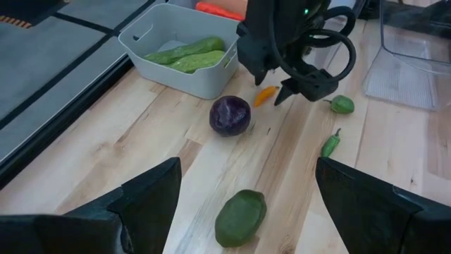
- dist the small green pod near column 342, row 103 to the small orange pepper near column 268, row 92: 12 cm
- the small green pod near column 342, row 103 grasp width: 4 cm
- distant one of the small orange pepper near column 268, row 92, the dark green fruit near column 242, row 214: the small orange pepper
